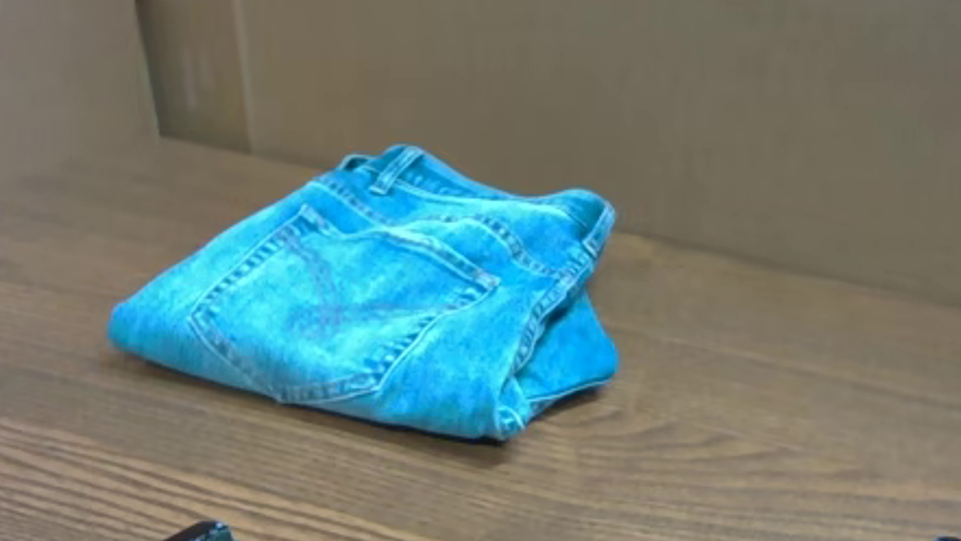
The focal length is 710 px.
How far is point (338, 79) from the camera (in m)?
0.613
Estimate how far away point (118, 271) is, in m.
0.457
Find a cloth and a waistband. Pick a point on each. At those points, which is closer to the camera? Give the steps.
Cloth: pixel (384, 304), depth: about 39.0 cm
Waistband: pixel (408, 169), depth: about 50.1 cm
Comparison: 39.0 < 50.1
Answer: cloth
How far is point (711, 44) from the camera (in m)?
0.529
